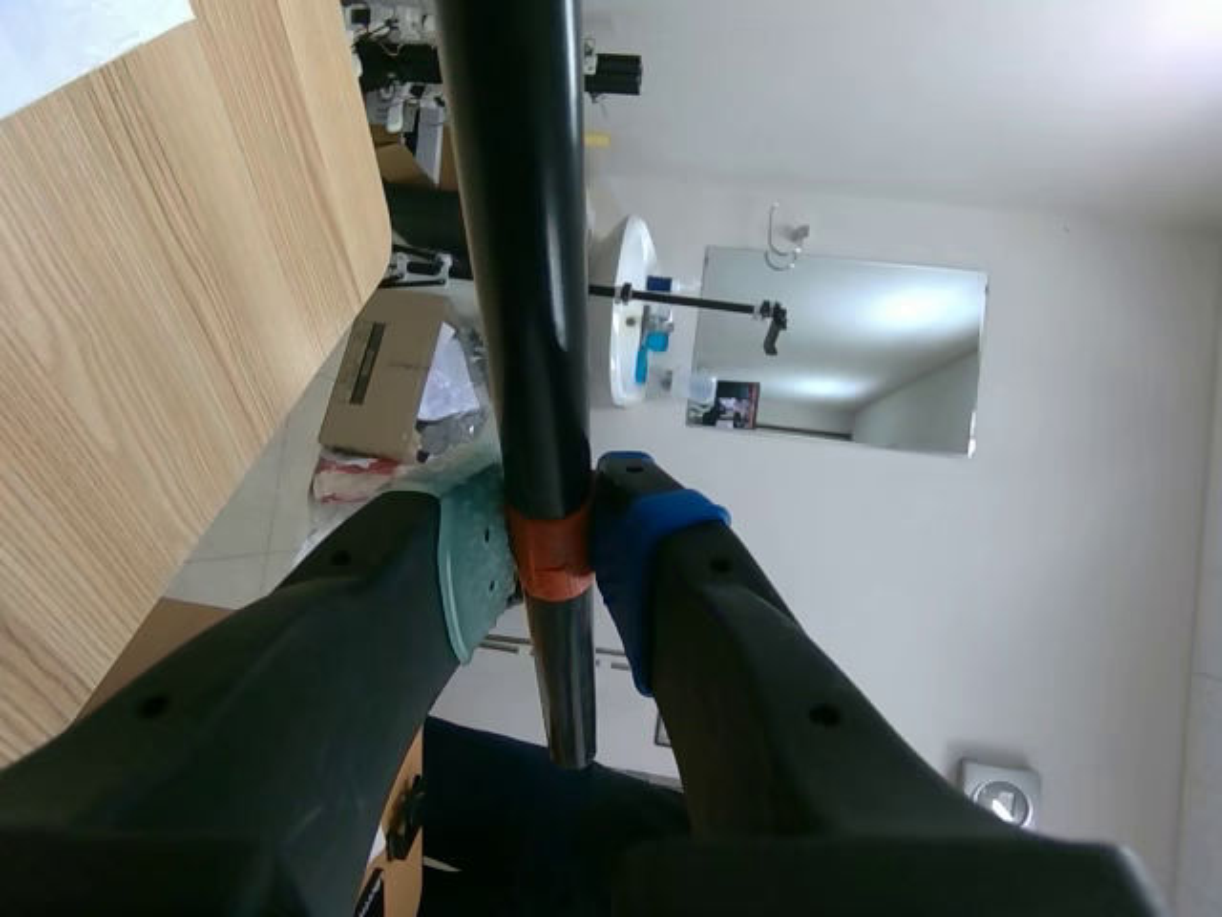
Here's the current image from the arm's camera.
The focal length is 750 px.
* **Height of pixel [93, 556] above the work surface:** 0.00 metres.
